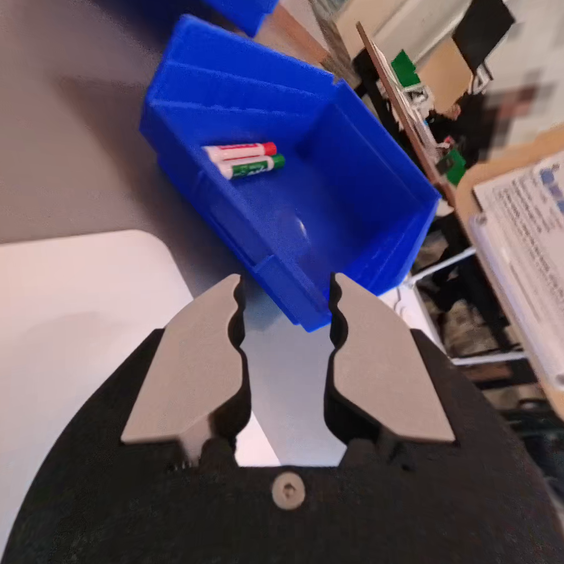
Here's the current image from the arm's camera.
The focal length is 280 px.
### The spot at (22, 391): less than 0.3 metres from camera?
yes

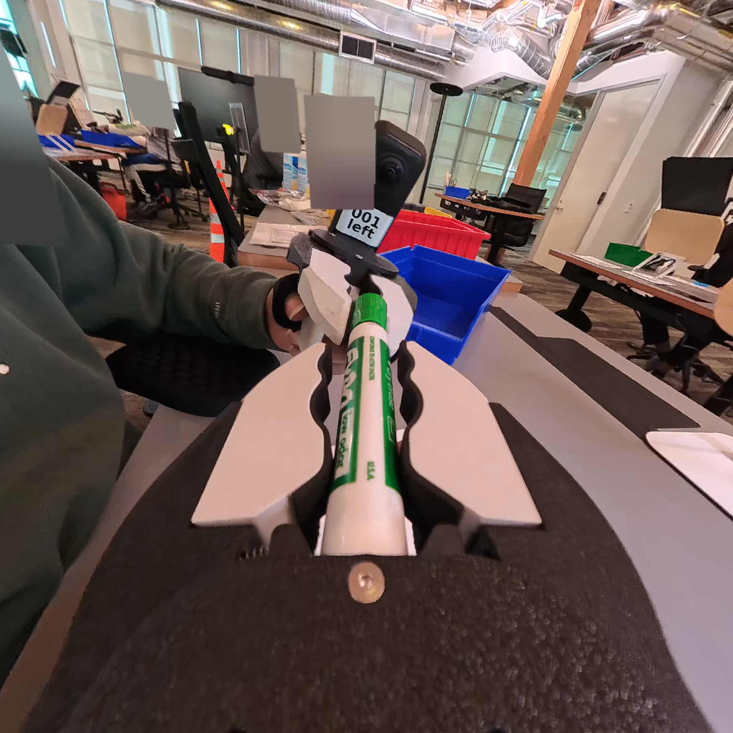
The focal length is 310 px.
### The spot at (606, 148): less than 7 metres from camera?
yes

